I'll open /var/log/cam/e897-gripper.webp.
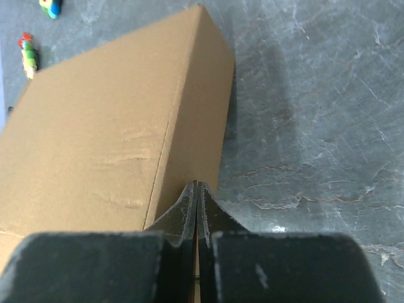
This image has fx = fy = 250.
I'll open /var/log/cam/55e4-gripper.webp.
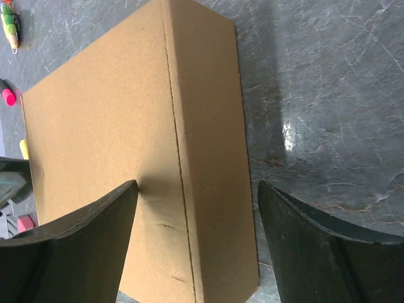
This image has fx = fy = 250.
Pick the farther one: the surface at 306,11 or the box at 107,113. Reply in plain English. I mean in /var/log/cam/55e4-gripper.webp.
That's the box at 107,113.
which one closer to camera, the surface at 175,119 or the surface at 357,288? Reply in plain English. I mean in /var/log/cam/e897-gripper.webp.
The surface at 357,288.
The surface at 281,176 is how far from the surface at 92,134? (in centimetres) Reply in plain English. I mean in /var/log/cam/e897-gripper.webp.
I'd say 15.0 centimeters.
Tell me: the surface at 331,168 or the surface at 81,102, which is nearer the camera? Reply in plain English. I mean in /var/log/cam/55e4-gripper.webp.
The surface at 331,168 is closer to the camera.
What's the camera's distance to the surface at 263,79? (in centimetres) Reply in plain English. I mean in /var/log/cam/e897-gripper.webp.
Estimated at 20.6 centimeters.
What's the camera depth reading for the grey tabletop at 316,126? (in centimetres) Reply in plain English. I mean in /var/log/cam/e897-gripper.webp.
18.3 centimeters or so.
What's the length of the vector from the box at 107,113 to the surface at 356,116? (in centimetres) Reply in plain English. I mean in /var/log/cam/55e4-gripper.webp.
The distance is about 14.7 centimeters.
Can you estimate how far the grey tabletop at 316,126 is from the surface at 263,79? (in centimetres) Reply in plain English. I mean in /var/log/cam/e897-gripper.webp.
It comes to 5.8 centimeters.
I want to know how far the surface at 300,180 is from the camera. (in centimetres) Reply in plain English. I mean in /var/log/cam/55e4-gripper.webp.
Approximately 14.8 centimeters.
